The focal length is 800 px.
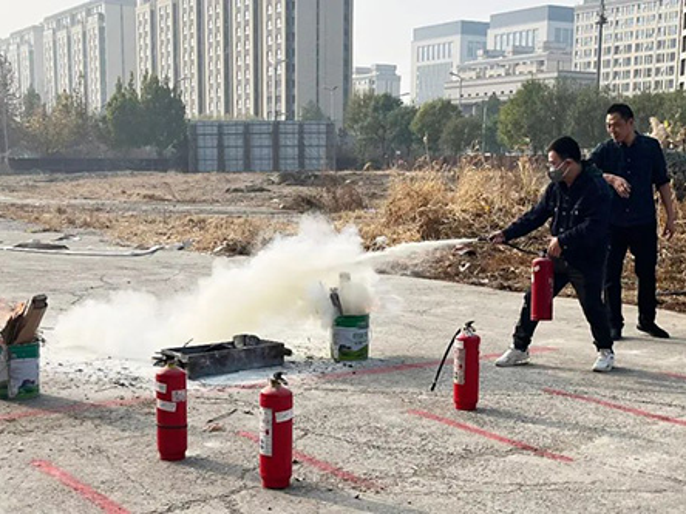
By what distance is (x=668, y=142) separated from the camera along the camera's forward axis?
14.5m

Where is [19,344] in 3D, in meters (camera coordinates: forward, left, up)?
(5.61, 2.28, -0.62)

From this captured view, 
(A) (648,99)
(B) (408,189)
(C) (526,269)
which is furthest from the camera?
(A) (648,99)

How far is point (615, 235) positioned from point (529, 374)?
2079 millimetres

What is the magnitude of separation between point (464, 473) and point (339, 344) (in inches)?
99.6

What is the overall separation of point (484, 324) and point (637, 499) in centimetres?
469

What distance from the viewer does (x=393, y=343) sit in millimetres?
7829

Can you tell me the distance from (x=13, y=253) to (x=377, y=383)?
1082 centimetres

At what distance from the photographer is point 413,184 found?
16.0m

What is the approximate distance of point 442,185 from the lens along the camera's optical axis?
15.8 metres

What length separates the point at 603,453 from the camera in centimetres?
477

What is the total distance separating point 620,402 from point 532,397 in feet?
2.05

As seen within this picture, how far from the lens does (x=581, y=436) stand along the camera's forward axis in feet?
16.6

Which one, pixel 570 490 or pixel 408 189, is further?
pixel 408 189

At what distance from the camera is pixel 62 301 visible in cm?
1002

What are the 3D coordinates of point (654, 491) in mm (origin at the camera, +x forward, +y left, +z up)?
(4200, -1628, -1228)

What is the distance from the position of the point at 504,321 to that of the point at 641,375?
248cm

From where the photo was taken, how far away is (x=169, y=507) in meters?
3.93

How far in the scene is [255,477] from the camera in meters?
4.33

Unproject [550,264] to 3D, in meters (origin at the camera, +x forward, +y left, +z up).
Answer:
(6.27, -1.62, -0.06)

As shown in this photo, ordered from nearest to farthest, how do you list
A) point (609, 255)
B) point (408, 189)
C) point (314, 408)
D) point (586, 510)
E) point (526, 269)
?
point (586, 510) < point (314, 408) < point (609, 255) < point (526, 269) < point (408, 189)

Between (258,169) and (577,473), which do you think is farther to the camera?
(258,169)

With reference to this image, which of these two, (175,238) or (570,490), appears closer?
(570,490)
